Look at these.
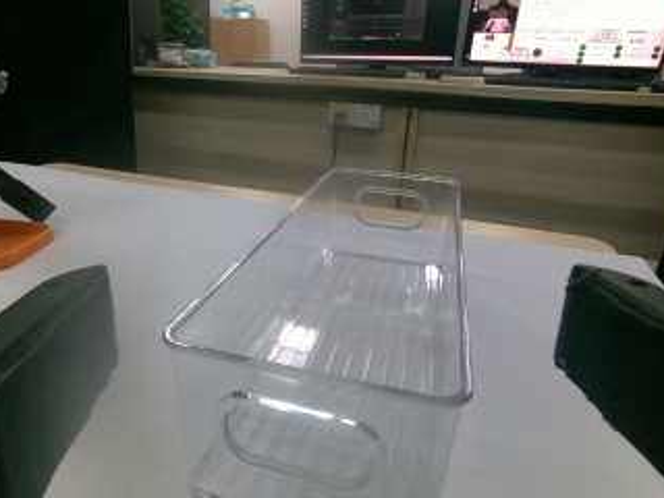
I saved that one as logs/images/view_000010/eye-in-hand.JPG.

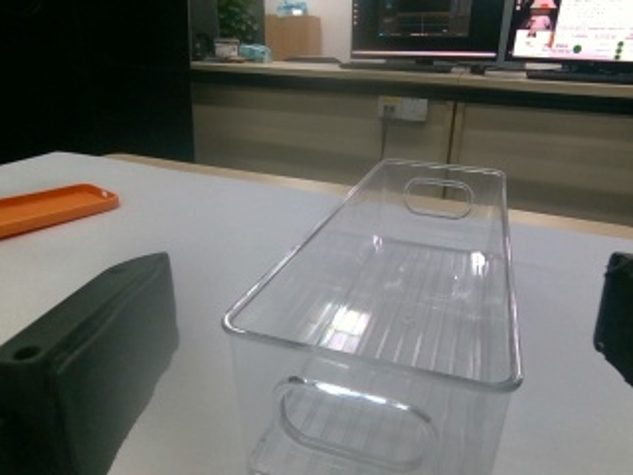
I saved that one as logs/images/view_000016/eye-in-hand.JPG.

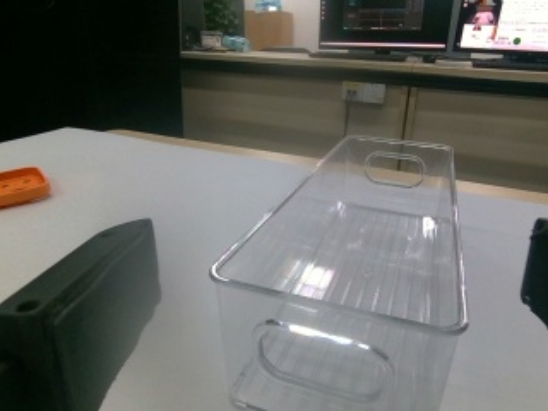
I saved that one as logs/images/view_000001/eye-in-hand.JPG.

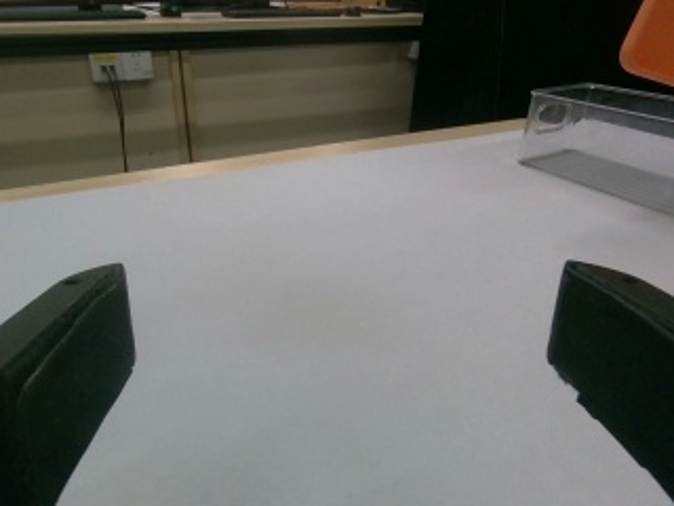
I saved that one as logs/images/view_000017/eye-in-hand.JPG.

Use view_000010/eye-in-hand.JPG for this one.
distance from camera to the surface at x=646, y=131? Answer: The depth is 54.0in.
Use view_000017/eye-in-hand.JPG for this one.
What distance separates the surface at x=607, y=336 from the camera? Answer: It's about 3.4in away.
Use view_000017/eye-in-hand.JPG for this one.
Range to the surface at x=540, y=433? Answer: It's about 7.8in away.
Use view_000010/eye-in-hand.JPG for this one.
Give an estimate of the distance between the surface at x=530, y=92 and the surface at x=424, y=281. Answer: I get 38.1in.
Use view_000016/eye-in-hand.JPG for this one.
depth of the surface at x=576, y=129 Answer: About 52.3in.
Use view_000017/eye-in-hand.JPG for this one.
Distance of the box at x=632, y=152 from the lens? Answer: About 16.0in from the camera.
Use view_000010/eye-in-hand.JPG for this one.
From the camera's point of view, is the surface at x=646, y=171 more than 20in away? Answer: yes
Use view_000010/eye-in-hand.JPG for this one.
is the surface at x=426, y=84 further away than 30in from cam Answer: yes
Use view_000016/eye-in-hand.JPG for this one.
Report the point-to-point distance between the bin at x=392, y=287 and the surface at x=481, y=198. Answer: They're about 4.3in apart.
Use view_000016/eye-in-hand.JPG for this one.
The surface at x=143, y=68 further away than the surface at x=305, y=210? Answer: yes
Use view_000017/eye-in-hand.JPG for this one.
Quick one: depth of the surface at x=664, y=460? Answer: Looks like 3.0in.
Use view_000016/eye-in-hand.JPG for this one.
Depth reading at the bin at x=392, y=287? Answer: That's 12.3in.
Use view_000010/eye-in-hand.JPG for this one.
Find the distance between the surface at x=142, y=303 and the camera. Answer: It's roughly 11.7in from the lens.
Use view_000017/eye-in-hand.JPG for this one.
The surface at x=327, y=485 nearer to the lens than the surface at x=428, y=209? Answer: yes
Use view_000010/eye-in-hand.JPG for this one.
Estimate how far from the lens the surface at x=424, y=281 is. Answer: The camera is 13.9in from the surface at x=424, y=281.
